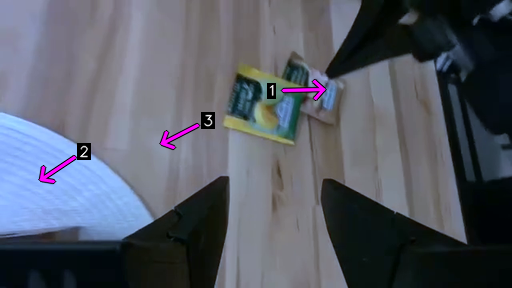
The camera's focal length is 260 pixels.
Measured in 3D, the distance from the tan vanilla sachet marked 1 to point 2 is 28 centimeters.
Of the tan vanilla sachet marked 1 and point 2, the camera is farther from the tan vanilla sachet marked 1.
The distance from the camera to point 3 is 23 centimeters.
